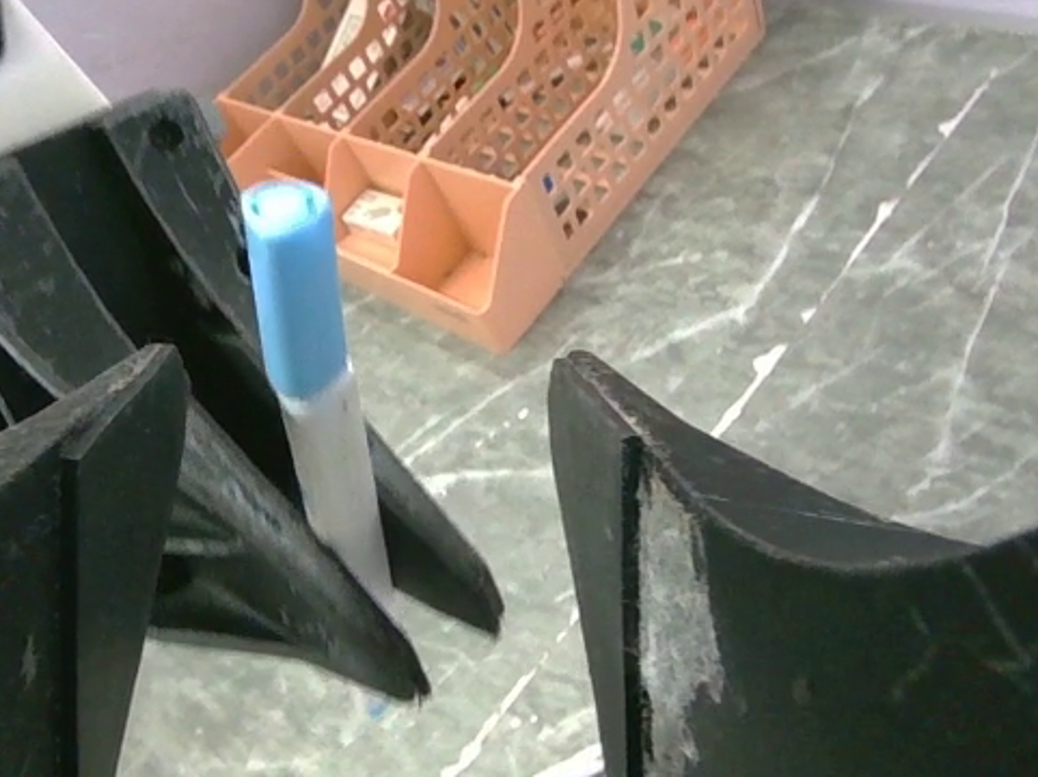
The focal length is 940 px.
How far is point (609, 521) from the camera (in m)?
0.109
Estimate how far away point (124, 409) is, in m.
0.120
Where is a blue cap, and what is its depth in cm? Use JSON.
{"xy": [288, 210], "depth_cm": 12.7}
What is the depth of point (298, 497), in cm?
17.4
